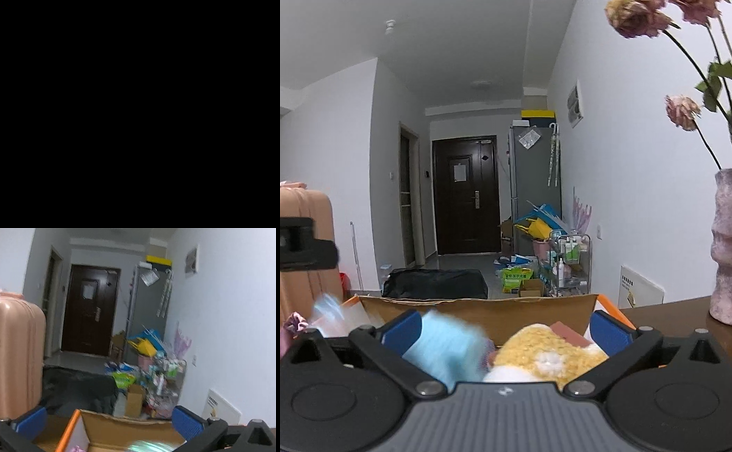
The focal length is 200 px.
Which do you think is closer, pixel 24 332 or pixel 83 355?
pixel 24 332

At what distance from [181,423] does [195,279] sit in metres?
2.02

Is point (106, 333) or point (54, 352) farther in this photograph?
point (106, 333)

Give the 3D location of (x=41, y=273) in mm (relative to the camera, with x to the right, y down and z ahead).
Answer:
(-1446, -1061, 2666)

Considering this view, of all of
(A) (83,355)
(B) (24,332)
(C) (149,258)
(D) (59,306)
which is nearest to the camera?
(B) (24,332)

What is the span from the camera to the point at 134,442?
1.007 feet

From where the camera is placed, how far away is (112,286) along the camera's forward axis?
4433mm

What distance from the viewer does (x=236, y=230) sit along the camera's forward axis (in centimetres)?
115.2

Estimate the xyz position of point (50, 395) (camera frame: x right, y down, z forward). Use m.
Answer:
(-0.487, 0.310, 0.995)

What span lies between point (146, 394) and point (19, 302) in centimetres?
200.7

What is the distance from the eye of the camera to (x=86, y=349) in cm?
452.3

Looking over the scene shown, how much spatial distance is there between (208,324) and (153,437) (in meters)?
1.41

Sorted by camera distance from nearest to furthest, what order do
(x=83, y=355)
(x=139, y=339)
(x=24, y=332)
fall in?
(x=24, y=332) → (x=139, y=339) → (x=83, y=355)

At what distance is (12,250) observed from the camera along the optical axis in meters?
2.02

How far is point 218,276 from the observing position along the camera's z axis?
1.44 metres

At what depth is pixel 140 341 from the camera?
2.62m

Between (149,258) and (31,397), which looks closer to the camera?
(31,397)

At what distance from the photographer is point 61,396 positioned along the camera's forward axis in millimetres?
991

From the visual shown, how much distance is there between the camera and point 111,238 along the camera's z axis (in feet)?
12.62

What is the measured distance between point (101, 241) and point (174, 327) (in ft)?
9.28

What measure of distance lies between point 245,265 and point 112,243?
11.771 feet

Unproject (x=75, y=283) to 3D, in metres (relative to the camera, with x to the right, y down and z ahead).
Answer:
(-1.410, -1.347, 4.286)

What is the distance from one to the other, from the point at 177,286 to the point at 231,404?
1853 millimetres
